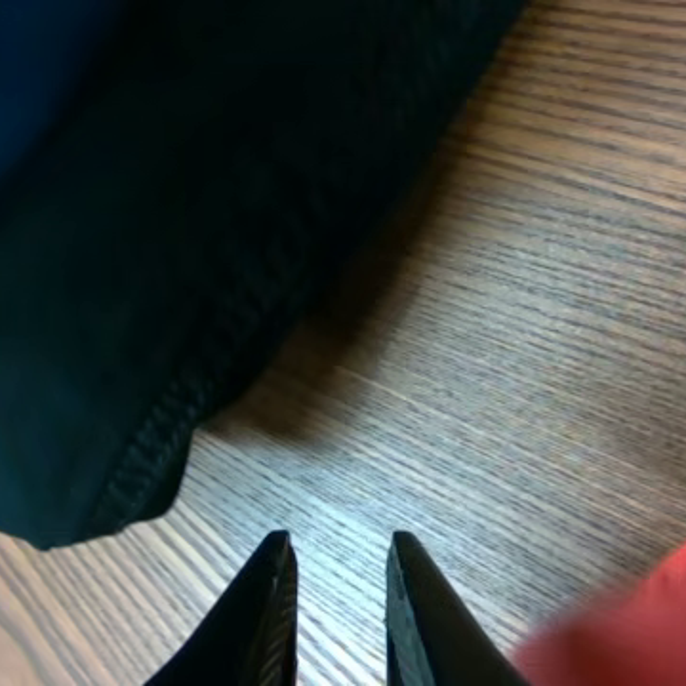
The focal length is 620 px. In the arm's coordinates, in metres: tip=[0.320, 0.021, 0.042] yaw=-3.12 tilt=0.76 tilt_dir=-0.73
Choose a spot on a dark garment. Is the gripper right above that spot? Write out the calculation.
Dark garment: pixel (241, 149)
Going straight down, the gripper lands at: (474, 504)
Offset right in the picture ≈ -0.030 m
Offset up in the picture ≈ 0.073 m
Picture right, in the arm's axes = (cos(yaw), sin(yaw)) = (cos(-3.12), sin(-3.12)) = (-1.000, -0.022)
Picture up, in the arm's axes = (-sin(yaw), cos(yaw)) = (0.022, -1.000)
Move = offset right × picture right + offset up × picture up = -0.030 × (-1.000, -0.022) + 0.073 × (0.022, -1.000) = (0.032, -0.072) m
Goal = tip + move = (0.320, 0.021) + (0.032, -0.072) = (0.352, -0.051) m
Distance to move = √(0.032² + (-0.072)²) = 0.079 m
Lined up (within 0.02 m)? 0.079 ≥ 0.02, so no
